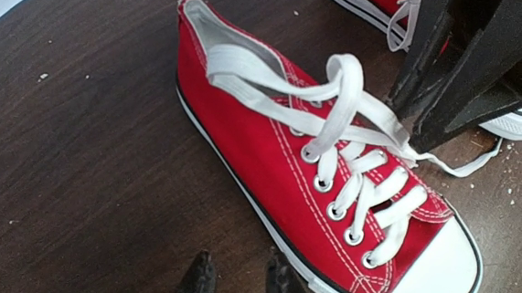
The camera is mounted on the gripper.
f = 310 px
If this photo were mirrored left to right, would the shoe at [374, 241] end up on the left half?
Yes

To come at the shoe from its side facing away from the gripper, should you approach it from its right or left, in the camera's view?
Right

